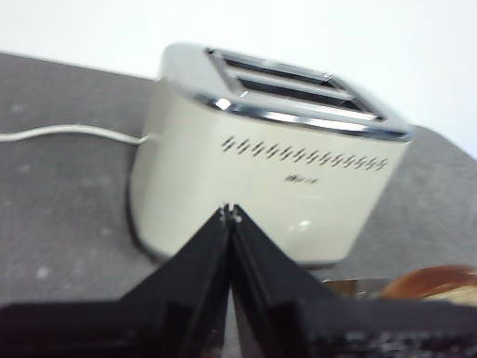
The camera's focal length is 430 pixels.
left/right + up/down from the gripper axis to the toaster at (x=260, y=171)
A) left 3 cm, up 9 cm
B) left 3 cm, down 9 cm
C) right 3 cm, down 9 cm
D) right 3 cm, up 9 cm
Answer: C)
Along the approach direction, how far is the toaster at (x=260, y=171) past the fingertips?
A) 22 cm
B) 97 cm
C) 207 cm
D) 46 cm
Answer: A)
